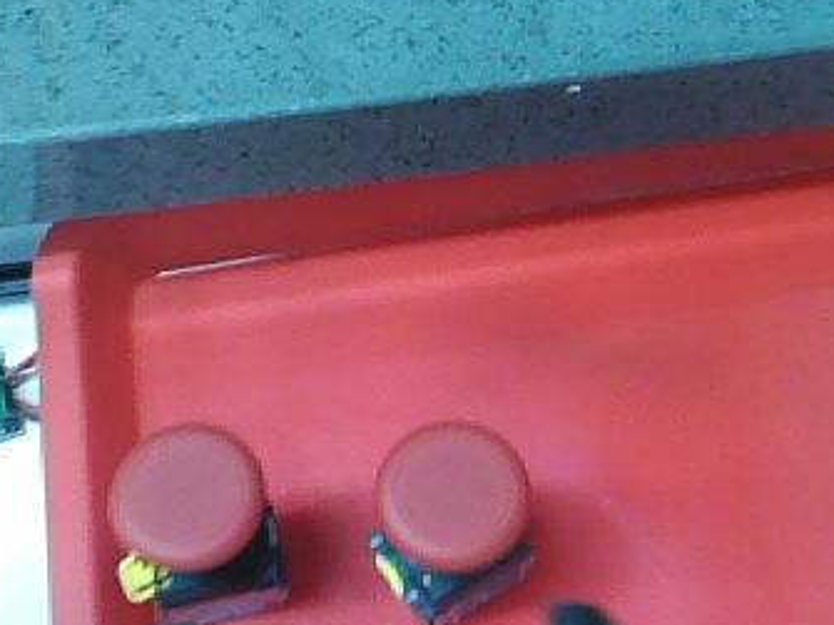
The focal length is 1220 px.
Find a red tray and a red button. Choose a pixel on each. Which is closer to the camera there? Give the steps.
Red tray: pixel (827, 392), depth ≈ 38.4 cm
Red button: pixel (185, 504), depth ≈ 29.8 cm
Comparison: 29.8 < 38.4
Closer: red button
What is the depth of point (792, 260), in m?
0.405
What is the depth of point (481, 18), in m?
0.345
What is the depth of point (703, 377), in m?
0.388
